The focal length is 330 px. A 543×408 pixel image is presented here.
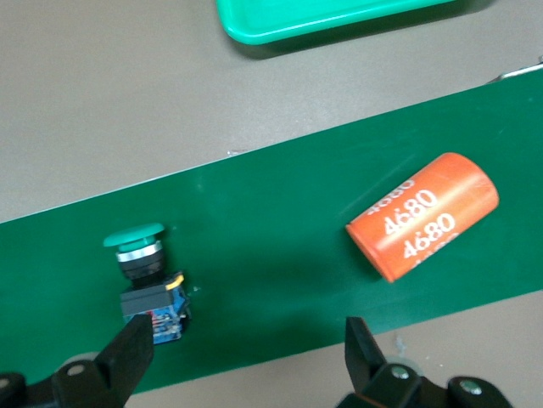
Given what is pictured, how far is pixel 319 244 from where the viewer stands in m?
0.231

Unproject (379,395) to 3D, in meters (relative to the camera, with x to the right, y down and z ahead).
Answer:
(0.030, 0.054, 0.093)

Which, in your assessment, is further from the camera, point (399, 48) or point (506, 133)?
point (399, 48)

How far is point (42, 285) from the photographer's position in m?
0.238

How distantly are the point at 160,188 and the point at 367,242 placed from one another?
0.476ft

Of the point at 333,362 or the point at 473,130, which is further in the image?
the point at 333,362

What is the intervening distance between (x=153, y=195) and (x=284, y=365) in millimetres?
202

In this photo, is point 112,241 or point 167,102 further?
point 167,102

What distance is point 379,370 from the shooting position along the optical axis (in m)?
0.109

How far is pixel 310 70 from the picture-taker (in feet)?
0.973

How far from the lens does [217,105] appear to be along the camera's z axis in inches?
11.86

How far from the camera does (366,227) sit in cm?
20.6

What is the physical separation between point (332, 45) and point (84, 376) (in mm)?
298

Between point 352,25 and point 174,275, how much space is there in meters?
0.261

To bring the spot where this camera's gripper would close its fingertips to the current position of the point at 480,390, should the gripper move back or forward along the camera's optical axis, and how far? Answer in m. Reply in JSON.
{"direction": "back", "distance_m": 0.071}

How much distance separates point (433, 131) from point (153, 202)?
202 millimetres

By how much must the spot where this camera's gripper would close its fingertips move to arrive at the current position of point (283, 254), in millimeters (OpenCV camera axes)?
(18, -25, 68)

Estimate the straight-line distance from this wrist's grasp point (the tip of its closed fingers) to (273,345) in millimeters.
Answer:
83

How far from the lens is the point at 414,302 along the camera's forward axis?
230mm

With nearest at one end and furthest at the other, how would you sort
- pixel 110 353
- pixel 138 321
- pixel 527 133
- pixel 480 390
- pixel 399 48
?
pixel 480 390 → pixel 110 353 → pixel 138 321 → pixel 527 133 → pixel 399 48

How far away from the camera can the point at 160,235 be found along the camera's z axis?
234 millimetres

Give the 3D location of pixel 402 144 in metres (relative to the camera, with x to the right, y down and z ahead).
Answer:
(0.089, -0.042, 0.227)

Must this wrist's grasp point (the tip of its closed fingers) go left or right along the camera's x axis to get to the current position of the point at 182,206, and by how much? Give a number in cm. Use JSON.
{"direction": "left", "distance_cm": 5.3}

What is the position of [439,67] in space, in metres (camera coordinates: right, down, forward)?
(0.149, -0.124, 0.293)

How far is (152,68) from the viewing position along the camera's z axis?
0.302 metres

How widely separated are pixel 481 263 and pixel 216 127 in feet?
0.784

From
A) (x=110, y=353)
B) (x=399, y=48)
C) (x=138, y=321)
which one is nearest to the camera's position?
(x=110, y=353)
